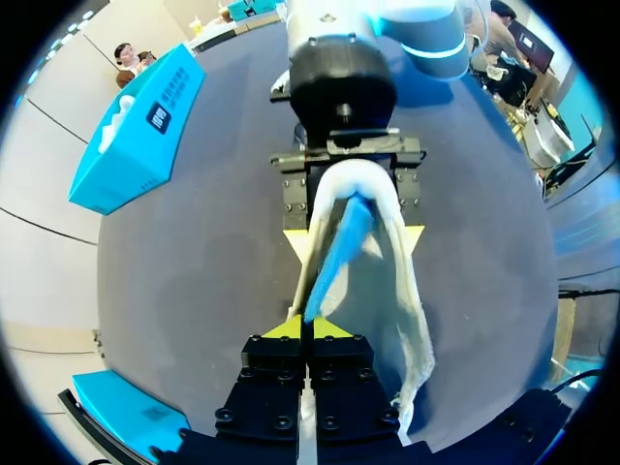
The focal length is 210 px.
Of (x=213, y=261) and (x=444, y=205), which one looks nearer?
(x=444, y=205)

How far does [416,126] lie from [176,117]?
0.432 meters

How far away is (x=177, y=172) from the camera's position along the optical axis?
0.292 meters

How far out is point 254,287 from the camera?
0.725 ft

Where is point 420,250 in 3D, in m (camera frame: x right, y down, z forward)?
(0.120, 0.014, 0.195)

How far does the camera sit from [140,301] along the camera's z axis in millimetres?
252

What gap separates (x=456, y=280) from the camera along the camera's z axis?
0.179 metres

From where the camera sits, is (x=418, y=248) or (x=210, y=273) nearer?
(x=418, y=248)

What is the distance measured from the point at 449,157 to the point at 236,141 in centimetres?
30.8

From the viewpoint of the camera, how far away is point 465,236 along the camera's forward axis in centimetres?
18.6

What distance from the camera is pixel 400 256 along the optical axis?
11.7 cm

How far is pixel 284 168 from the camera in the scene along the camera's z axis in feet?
0.543

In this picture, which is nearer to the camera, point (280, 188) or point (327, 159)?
point (327, 159)

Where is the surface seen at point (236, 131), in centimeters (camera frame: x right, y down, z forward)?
(-11.5, -17.0, 28.3)

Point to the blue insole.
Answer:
(346, 240)

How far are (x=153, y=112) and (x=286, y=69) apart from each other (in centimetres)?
26.9

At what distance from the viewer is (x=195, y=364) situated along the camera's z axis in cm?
21.2

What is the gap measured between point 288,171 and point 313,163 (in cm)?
2.3
